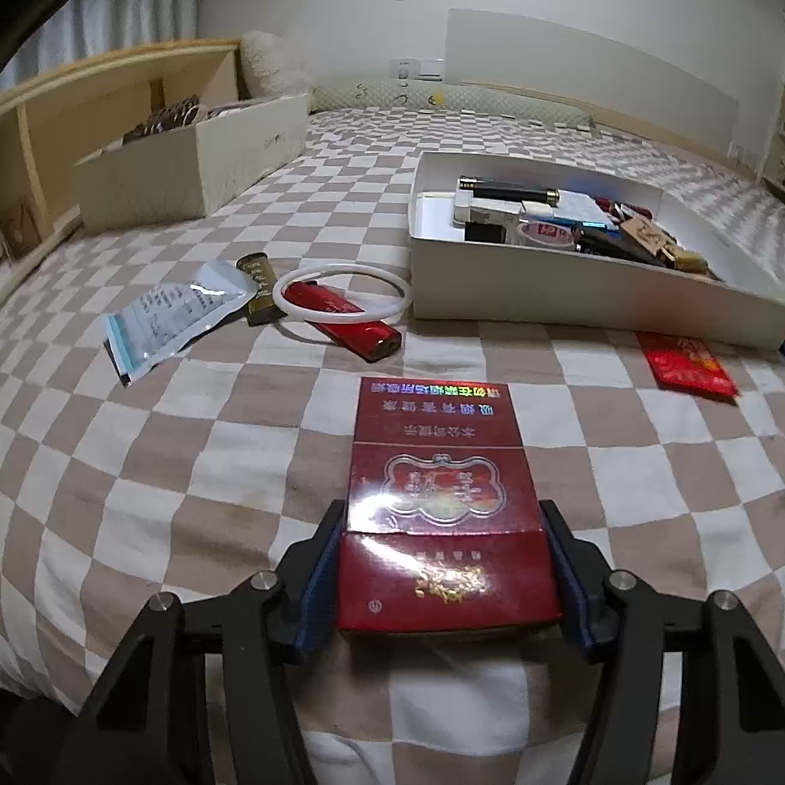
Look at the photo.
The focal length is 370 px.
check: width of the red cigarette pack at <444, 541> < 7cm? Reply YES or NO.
YES

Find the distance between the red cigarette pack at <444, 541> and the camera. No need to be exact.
Depth: 9cm.

